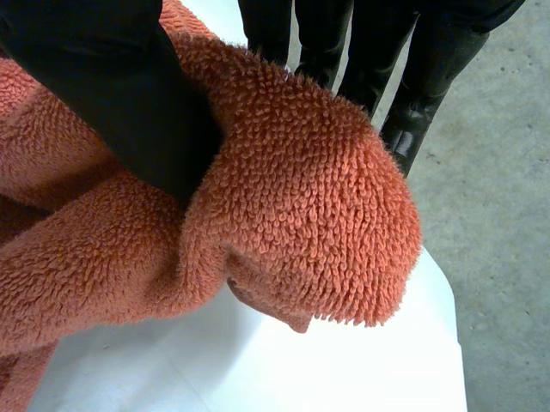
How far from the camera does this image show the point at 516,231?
0.583m

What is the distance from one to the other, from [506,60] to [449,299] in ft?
1.317

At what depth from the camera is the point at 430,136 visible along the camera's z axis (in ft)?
1.940

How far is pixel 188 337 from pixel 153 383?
0.105 feet

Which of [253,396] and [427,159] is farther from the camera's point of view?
[427,159]

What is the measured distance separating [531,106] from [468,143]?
9.8 centimetres

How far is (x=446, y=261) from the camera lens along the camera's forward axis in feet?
2.135

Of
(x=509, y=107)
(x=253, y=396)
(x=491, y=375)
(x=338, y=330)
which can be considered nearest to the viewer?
(x=253, y=396)

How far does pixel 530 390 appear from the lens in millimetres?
667

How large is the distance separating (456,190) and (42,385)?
0.635 metres

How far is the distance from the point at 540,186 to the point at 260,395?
57.5 cm

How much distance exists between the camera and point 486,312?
2.137ft

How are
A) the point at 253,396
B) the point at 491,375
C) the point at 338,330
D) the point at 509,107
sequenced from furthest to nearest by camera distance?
the point at 491,375, the point at 509,107, the point at 338,330, the point at 253,396

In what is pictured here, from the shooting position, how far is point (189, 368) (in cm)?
19.0

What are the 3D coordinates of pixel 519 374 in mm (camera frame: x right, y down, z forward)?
(491, 341, 666)

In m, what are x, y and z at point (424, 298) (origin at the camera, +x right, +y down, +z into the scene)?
(0.230, 0.143, 0.507)

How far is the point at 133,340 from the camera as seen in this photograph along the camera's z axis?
176mm

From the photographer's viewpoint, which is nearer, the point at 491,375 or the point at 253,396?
the point at 253,396

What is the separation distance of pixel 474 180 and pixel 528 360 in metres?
0.377

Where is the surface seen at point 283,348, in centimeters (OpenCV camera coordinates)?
(0.8, 10.7, 24.8)

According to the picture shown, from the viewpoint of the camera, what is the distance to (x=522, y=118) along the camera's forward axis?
526 mm

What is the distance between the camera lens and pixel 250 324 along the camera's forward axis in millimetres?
238

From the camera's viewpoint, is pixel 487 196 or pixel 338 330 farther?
pixel 487 196
